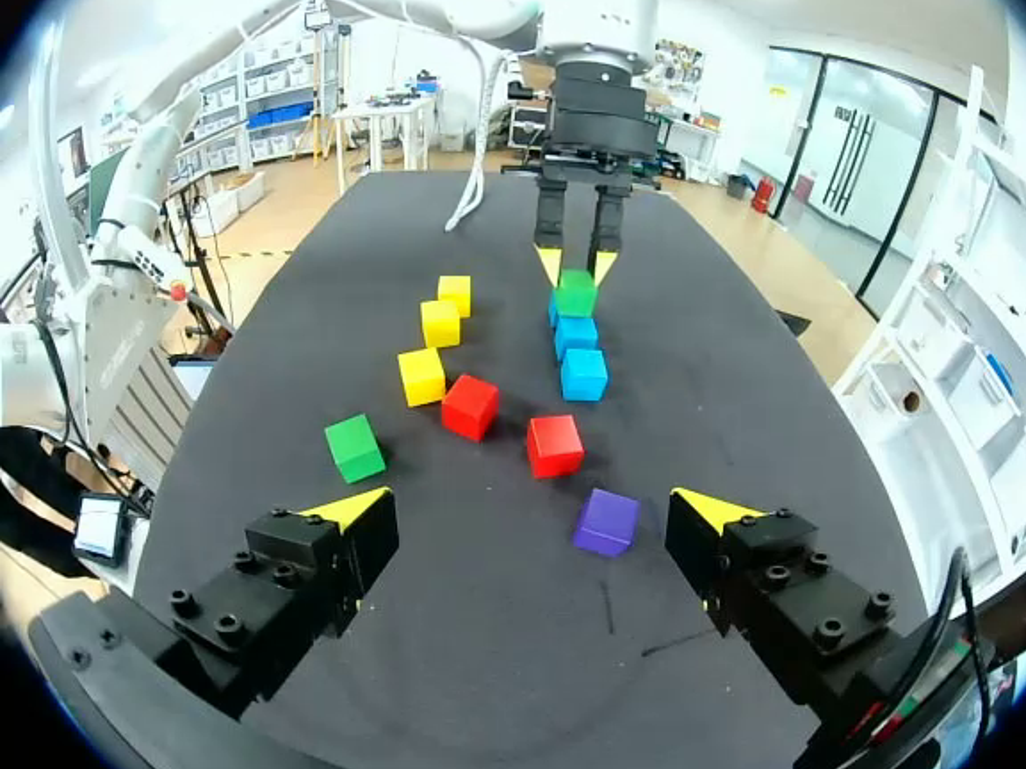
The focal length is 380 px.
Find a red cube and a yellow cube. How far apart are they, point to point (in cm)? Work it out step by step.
Red cube: pixel (556, 454), depth ≈ 23.1 cm
Yellow cube: pixel (421, 367), depth ≈ 26.5 cm
Offset in the image plane ≈ 11.1 cm
Depth offset = 26.5 - 23.1 = 3.4 cm
Total distance = sqrt(offset in the image plane^2 + depth offset^2) = sqrt(11.1^2 + 3.4^2) = 11.6 cm
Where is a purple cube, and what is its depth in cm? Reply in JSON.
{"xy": [608, 522], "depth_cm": 20.0}
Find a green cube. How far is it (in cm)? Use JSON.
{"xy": [353, 447], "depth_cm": 20.7}
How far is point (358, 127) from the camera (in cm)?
317.7
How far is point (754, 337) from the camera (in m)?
0.41
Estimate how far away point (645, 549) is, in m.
0.22
